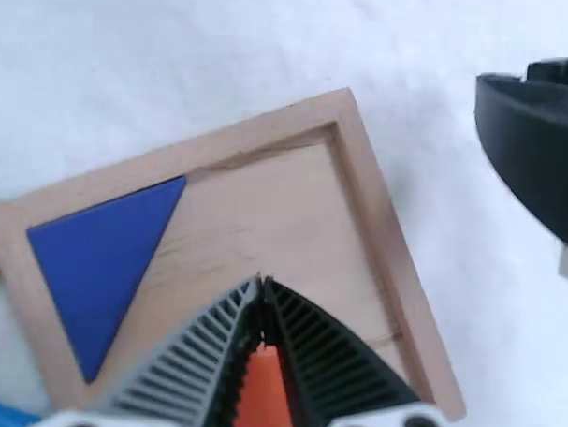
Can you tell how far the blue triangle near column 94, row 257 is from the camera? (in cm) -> I'd estimate 12.9 cm.
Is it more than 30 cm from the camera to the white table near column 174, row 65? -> nope
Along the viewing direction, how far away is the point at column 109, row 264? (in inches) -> Somewhere near 5.1 in.
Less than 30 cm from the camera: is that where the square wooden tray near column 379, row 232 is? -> yep
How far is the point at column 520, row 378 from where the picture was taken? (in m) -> Roughly 0.158 m.
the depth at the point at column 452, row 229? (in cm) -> The point at column 452, row 229 sits about 15.6 cm away.
